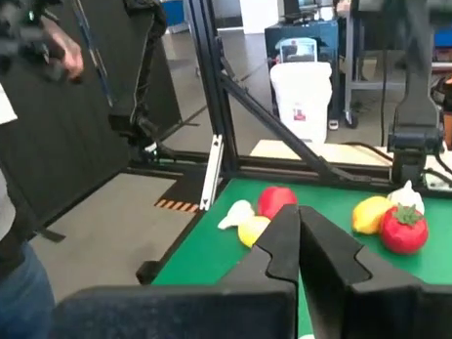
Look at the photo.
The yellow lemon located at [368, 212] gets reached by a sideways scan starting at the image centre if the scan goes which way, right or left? right
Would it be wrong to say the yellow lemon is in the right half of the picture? no
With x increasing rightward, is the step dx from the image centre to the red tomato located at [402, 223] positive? yes
